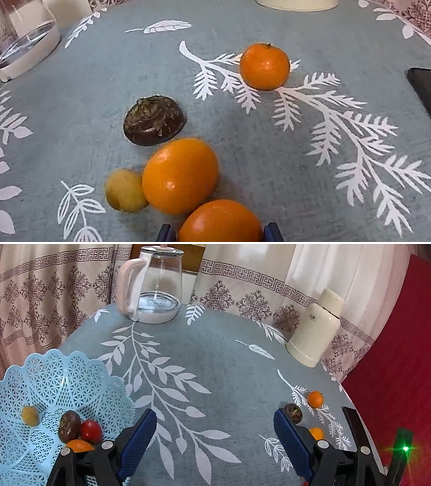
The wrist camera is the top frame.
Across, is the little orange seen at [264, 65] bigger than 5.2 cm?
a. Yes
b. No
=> b
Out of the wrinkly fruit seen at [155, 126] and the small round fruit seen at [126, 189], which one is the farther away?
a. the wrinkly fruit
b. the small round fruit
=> a
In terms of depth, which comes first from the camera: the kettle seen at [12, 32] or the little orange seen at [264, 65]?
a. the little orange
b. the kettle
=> a
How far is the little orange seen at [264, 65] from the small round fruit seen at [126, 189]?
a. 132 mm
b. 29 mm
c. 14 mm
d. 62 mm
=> a
